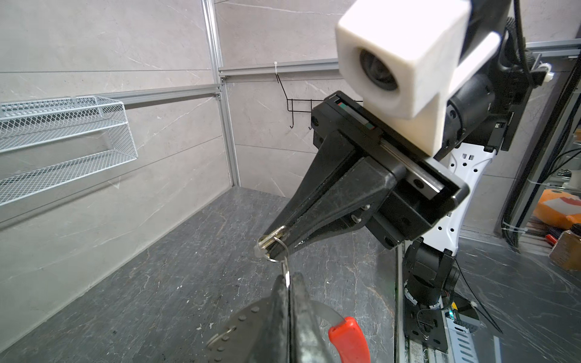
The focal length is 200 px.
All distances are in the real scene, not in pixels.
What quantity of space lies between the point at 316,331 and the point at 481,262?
0.710 m

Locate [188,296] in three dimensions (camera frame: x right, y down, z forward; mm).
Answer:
(-249, 284, 495)

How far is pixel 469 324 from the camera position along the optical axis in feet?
1.352

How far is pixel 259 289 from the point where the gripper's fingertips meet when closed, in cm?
46.9

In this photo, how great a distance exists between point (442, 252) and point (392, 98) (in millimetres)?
436

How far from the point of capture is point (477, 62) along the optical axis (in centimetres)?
7.4

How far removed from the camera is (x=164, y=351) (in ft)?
1.299

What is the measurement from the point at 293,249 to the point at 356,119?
0.087 meters

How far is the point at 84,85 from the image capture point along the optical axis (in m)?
0.489

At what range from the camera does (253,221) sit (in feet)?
2.420

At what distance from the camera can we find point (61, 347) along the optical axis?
0.411 metres

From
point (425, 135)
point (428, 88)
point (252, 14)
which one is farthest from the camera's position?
point (252, 14)

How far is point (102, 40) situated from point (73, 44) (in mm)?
64

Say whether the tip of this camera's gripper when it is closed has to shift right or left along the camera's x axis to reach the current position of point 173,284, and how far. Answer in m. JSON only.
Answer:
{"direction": "left", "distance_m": 0.299}

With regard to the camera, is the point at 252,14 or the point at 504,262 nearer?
the point at 504,262

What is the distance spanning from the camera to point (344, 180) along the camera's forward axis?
0.378 ft

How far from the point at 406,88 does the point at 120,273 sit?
0.768 metres

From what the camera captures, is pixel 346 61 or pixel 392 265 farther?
pixel 392 265

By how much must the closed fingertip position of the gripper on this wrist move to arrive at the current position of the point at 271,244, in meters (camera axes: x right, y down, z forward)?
(-0.010, -0.011, 0.024)

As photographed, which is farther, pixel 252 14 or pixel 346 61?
pixel 252 14

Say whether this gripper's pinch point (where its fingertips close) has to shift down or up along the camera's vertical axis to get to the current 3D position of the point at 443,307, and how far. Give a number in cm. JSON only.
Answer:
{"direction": "down", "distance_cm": 22.3}

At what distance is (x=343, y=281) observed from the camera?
0.512m

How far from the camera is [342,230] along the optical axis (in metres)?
0.146

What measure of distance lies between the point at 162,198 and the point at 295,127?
0.537 meters

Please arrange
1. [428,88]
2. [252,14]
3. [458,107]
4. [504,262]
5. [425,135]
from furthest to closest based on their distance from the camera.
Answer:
[252,14] → [504,262] → [458,107] → [425,135] → [428,88]

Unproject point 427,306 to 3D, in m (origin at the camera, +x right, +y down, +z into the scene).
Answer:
(0.291, 0.268, 0.432)

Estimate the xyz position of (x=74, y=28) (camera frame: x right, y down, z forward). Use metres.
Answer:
(-0.494, -0.305, 0.462)
